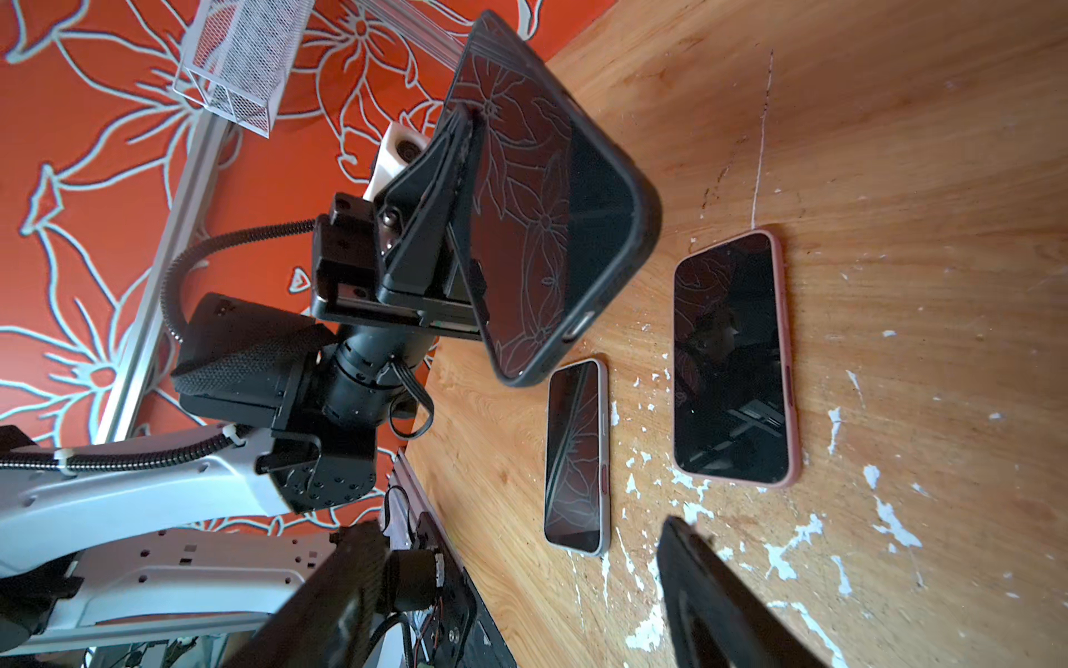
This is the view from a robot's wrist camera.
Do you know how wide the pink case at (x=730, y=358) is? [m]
It measures about 0.071 metres.
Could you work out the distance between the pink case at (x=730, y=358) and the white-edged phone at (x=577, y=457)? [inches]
I'd say 6.0 inches.
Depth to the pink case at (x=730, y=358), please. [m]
Somewhere near 0.242 metres.
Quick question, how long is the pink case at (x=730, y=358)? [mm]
It's 148 millimetres long.
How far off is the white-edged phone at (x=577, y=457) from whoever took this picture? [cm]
I'd estimate 33.1 centimetres.
